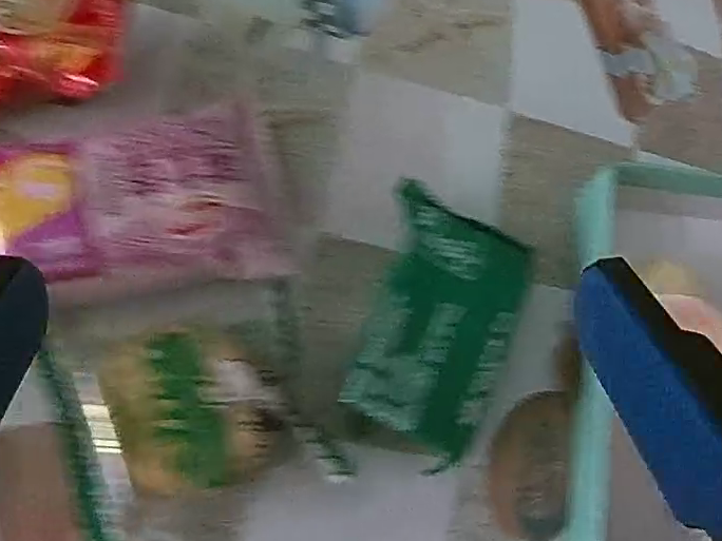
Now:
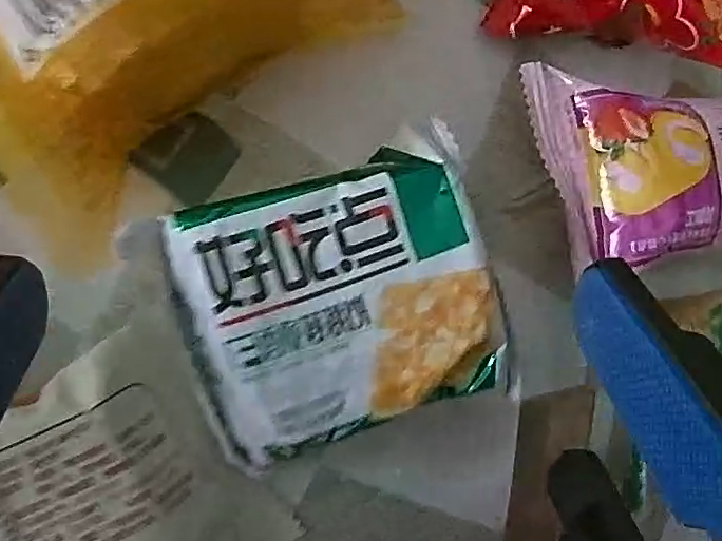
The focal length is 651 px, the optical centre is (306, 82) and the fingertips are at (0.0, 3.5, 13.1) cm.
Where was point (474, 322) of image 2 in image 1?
out of view
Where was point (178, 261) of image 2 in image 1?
out of view
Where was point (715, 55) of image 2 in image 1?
[65, 87]
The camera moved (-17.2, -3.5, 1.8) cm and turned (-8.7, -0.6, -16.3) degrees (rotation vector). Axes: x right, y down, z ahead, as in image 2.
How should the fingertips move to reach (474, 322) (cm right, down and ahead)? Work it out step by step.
In image 1: out of view, so can't triangulate
Estimated depth ≈ 12.4 cm
Right of the camera ≈ 3.4 cm
Down from the camera ≈ 4.9 cm
From the fingertips = (right, down, depth) − fingertips = (3.4, 4.9, 12.4) − (0.0, 3.5, 13.1) = (3.4, 1.4, -0.7) cm
Would closing now pinch that exact spot? maybe
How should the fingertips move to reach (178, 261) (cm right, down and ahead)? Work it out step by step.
In image 1: out of view, so can't triangulate
Estimated depth ≈ 11.8 cm
Right of the camera ≈ -2.4 cm
Down from the camera ≈ 3.4 cm
From the fingertips = (right, down, depth) − fingertips = (-2.4, 3.4, 11.8) − (0.0, 3.5, 13.1) = (-2.4, -0.1, -1.3) cm
Would closing now pinch that exact spot? maybe
